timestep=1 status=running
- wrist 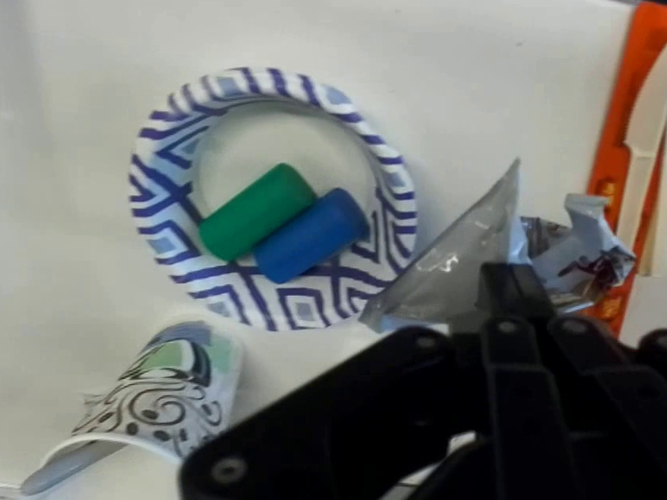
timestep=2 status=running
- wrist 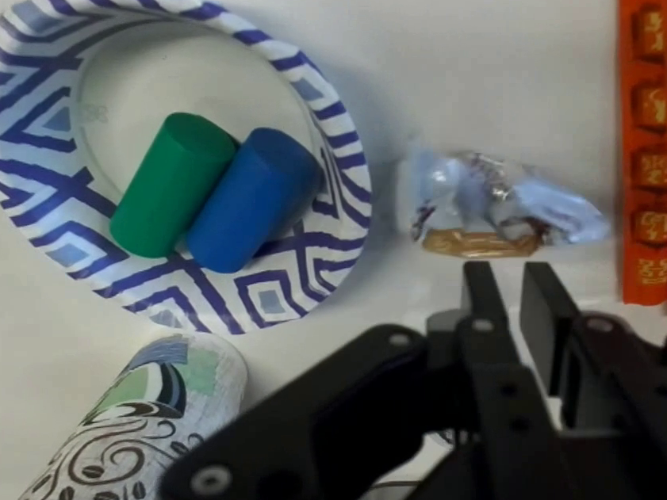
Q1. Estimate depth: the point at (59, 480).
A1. 245 millimeters.

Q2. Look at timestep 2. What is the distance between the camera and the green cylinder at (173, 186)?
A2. 236 millimeters.

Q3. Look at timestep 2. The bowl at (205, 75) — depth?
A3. 236 millimeters.

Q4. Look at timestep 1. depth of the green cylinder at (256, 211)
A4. 317 millimeters.

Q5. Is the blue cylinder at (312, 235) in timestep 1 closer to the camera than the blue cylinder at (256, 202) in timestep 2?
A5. No.

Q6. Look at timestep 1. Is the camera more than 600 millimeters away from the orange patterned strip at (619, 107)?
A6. No.

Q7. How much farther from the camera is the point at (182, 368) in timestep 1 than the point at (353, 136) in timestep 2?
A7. 151 millimeters.

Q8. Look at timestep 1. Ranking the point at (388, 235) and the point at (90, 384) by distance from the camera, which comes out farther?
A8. The point at (90, 384).

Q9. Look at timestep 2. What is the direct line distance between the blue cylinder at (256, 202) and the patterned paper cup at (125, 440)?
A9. 119 millimeters.

